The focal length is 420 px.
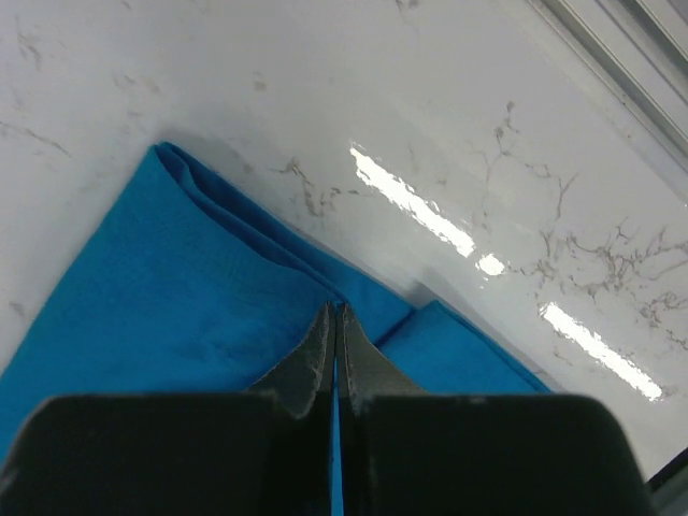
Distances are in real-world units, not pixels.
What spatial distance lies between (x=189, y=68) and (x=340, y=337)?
0.107 m

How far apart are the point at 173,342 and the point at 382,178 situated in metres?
0.108

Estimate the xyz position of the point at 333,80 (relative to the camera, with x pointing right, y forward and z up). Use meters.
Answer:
(-0.003, 0.151, 0.065)

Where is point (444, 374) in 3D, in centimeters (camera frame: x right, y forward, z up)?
(4.5, 18.5, -5.1)

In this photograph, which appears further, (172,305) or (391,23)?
(172,305)

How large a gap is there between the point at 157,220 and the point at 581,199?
0.554 feet

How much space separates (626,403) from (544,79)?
0.542ft

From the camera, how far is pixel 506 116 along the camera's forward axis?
160 mm

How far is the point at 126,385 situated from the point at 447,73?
180 millimetres

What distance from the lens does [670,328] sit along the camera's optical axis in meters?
0.199

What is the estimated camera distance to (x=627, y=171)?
172 millimetres

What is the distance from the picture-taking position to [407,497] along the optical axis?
1.15 inches

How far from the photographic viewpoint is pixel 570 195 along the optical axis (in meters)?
0.172

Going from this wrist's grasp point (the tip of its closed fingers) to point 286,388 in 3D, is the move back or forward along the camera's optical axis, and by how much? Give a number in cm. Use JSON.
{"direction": "back", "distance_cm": 6.9}

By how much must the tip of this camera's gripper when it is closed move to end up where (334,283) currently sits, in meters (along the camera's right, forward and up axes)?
(-0.001, 0.019, 0.011)

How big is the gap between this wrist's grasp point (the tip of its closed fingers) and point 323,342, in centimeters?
4.0

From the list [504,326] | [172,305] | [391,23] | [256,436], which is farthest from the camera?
[504,326]

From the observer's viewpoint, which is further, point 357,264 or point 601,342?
point 601,342

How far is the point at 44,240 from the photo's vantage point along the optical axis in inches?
6.31

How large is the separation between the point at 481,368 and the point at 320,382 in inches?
4.87

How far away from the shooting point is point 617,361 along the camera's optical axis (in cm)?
20.2

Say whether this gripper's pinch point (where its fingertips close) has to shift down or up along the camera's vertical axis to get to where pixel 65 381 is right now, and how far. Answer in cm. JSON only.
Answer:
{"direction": "down", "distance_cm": 3.0}

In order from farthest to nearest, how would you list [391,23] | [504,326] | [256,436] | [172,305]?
[504,326]
[172,305]
[391,23]
[256,436]

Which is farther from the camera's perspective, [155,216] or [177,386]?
[177,386]

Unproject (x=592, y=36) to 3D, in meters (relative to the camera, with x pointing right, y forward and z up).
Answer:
(0.093, 0.154, 0.083)

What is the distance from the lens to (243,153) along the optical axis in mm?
156

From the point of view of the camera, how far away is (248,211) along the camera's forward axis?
158mm
